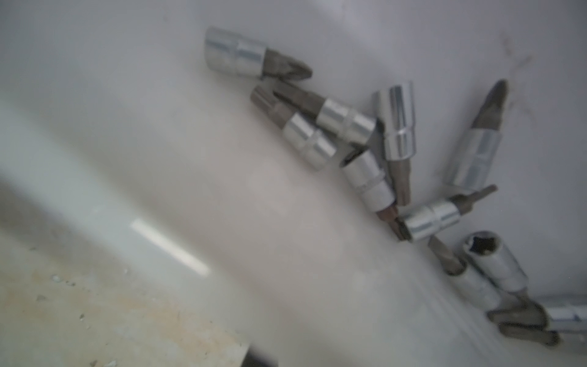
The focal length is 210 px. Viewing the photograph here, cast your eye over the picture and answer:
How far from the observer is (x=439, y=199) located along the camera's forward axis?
0.078 meters

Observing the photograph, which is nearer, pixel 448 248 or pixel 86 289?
pixel 448 248

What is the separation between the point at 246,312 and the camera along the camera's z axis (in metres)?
0.098

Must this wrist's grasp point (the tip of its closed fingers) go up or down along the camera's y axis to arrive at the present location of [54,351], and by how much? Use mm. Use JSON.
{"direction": "down", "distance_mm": 27}

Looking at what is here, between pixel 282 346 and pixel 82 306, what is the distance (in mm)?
101

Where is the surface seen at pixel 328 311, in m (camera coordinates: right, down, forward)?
(0.018, 0.051, 0.095)

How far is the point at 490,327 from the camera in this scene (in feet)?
0.303

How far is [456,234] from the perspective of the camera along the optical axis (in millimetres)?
83

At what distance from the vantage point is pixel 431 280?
0.290ft

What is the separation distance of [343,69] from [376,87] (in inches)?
0.51

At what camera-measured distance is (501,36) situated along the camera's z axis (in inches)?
2.69

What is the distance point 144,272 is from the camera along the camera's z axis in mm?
97

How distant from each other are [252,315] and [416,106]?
107mm

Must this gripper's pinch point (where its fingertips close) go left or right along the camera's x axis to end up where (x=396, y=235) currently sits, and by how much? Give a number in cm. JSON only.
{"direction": "right", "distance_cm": 4.3}

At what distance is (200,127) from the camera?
0.080m

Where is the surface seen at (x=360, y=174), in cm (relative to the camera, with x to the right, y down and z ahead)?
(2.5, -0.6, 7.2)

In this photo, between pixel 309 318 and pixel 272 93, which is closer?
pixel 272 93

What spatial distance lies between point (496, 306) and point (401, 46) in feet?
0.336

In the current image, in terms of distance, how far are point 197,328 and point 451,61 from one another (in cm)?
14.9

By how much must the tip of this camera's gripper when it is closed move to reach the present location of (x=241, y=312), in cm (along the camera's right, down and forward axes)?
(-2.4, 0.2, 0.3)

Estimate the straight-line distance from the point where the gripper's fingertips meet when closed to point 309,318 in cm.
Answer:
1.0

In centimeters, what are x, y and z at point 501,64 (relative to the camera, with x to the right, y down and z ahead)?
(7.2, -4.1, 7.0)

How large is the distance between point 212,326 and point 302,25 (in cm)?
12.5

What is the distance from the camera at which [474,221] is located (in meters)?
0.081
